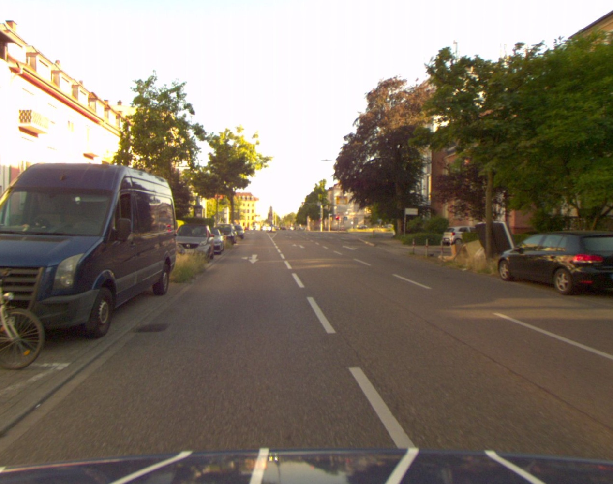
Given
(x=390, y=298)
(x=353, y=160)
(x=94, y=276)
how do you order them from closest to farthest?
1. (x=94, y=276)
2. (x=390, y=298)
3. (x=353, y=160)

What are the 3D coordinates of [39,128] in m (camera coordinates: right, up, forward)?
(-16.31, 6.87, 25.16)

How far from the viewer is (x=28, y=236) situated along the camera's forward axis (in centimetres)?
580

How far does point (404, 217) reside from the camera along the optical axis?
47.3 metres

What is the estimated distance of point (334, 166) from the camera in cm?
5037

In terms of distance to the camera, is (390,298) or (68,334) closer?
(68,334)

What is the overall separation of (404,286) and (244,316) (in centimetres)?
552

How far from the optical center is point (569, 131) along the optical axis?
529 inches

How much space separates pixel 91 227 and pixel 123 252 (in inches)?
47.3

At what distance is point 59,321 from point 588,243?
35.1ft

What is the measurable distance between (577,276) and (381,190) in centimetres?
3827

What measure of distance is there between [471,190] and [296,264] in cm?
1098

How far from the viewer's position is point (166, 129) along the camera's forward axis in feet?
41.6

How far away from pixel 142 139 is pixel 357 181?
36.0 metres

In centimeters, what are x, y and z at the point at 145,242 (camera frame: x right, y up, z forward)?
(-295, -1, 775)

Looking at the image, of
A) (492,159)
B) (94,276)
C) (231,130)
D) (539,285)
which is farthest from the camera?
(231,130)

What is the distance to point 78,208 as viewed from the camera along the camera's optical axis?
620 centimetres

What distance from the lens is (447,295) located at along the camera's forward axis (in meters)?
10.8

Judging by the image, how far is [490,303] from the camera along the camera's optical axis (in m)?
9.85

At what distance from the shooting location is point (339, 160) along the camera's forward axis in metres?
45.2

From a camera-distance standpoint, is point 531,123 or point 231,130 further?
point 231,130

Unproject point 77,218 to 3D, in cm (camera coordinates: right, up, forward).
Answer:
(-385, 39, 699)

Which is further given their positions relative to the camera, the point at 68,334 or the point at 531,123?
the point at 531,123
